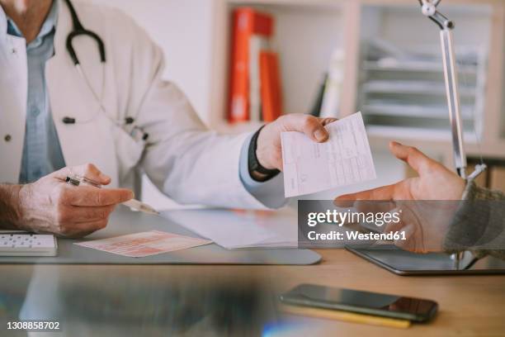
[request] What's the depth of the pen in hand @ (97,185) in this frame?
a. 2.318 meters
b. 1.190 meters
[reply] b
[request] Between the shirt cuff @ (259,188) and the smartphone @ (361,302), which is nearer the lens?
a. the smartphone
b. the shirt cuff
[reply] a
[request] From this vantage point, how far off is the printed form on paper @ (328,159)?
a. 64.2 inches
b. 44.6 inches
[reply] b
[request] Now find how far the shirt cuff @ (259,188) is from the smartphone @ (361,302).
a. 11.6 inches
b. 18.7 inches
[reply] b
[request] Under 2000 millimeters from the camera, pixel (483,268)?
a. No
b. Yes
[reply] b
